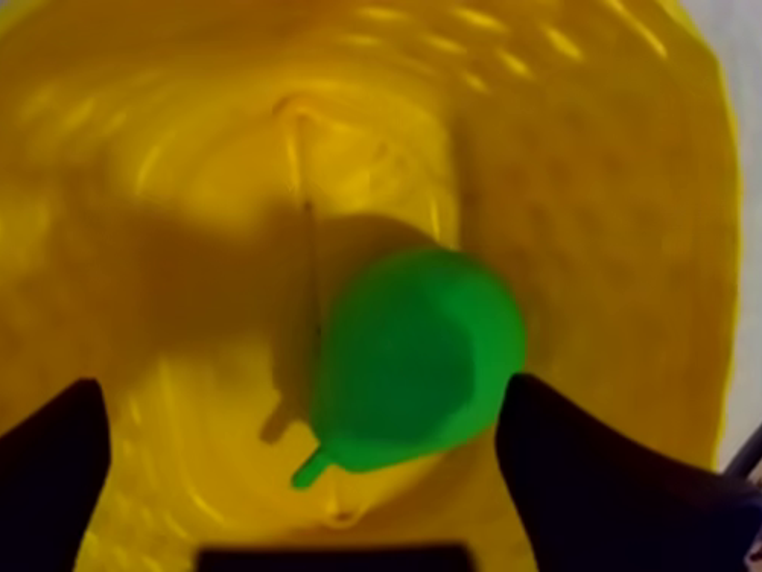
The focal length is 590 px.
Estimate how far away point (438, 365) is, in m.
0.182
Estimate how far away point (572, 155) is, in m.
0.161
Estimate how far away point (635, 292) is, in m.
0.153
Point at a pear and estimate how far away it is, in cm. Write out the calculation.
Position in the image: (417, 358)
Edge pixels: (399, 463), (442, 250)
Apparent span = √((442 − 399)² + (463 − 250)²) = 217 px
Physical span ≈ 7.3 cm
Depth = focal length × physical span ÷ apparent span = 590 × 7.3 ÷ 217 = 19.8 cm
